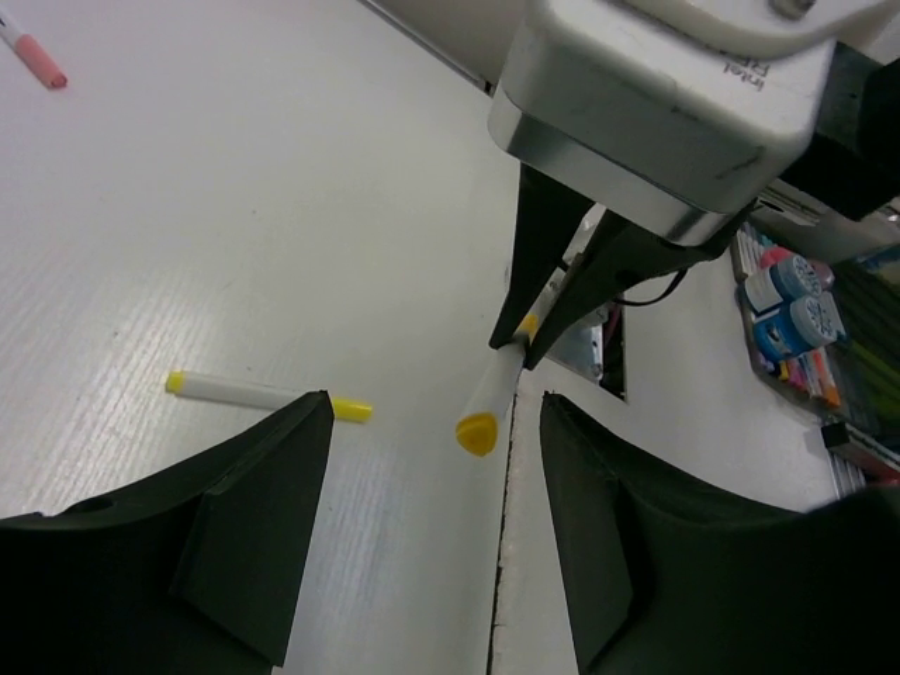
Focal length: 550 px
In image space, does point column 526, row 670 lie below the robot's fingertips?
yes

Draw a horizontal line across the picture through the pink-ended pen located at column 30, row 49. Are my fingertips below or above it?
below

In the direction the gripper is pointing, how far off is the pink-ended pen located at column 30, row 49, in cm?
approximately 27.3 cm

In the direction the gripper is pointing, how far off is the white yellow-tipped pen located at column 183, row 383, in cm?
approximately 9.7 cm

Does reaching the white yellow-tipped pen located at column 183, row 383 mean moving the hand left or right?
left

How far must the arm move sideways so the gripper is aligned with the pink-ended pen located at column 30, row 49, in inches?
left: 9.9 in

